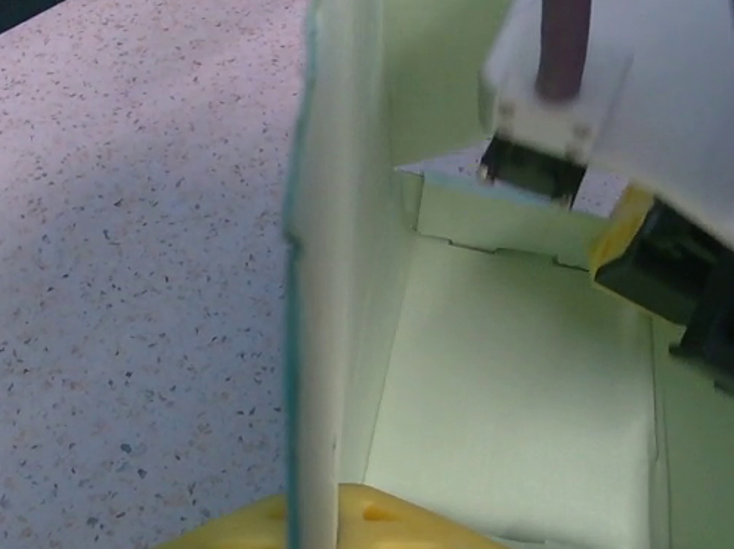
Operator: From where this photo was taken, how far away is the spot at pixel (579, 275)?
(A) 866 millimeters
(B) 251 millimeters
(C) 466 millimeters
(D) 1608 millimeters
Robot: B
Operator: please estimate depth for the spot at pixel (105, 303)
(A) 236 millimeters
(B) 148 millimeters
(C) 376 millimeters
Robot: A
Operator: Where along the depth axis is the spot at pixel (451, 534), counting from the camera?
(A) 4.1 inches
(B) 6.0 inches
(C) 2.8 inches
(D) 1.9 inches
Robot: C
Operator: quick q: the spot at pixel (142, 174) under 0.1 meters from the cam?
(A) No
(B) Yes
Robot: A
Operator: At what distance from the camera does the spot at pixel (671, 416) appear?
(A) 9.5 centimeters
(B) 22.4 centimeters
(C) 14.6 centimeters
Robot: B
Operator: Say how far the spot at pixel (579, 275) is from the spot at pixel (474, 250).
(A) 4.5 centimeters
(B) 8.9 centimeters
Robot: A
